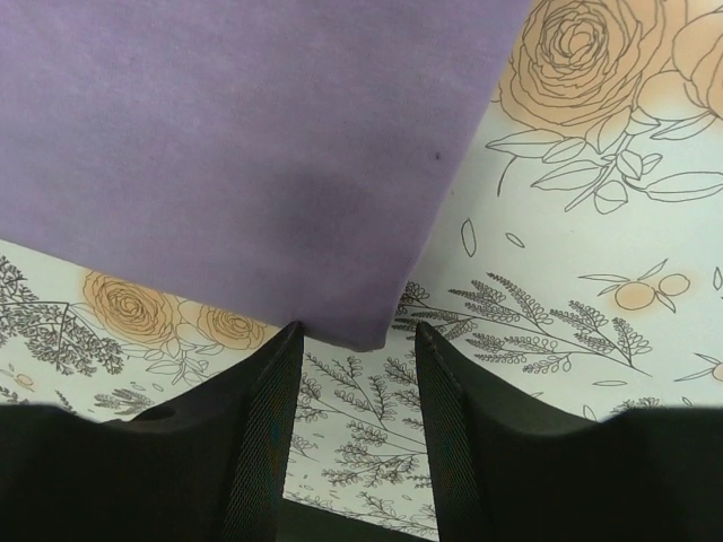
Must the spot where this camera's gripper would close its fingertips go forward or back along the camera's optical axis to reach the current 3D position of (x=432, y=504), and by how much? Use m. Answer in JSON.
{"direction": "forward", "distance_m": 0.068}

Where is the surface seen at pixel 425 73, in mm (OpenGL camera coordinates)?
(14, 46, -101)

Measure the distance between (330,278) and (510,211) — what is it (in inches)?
2.23

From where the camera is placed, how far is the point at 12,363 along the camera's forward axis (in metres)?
0.206

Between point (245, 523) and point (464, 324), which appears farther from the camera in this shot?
point (464, 324)

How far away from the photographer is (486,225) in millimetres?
132

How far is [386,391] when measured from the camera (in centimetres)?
17.8

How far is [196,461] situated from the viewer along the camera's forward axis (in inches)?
2.22

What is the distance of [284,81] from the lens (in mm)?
105

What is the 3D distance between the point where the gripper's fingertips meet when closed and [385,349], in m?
0.021

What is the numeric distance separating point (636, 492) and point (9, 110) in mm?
155

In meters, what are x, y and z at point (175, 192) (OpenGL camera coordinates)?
(-0.053, 0.024, -0.125)

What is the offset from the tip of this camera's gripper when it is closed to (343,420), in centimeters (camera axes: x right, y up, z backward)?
(-0.6, -4.3, -4.2)

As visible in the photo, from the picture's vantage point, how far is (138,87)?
0.360ft

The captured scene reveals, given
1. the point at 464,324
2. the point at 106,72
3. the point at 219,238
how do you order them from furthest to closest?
the point at 464,324 → the point at 219,238 → the point at 106,72

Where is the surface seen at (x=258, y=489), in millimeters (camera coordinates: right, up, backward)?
(-21, -43, -88)

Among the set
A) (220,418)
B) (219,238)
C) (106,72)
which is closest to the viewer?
(220,418)

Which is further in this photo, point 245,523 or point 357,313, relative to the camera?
point 357,313

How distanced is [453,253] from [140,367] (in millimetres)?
145

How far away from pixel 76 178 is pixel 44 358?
0.384 ft

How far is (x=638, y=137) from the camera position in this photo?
0.369 ft

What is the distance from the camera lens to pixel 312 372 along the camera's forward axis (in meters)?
0.178

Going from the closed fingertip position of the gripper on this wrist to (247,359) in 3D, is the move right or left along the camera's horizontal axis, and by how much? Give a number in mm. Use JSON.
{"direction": "left", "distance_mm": 27}

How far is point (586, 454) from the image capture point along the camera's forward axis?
0.042 meters

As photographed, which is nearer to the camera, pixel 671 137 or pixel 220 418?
pixel 220 418

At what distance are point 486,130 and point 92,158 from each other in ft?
0.355

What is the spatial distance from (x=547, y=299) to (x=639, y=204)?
0.039 m
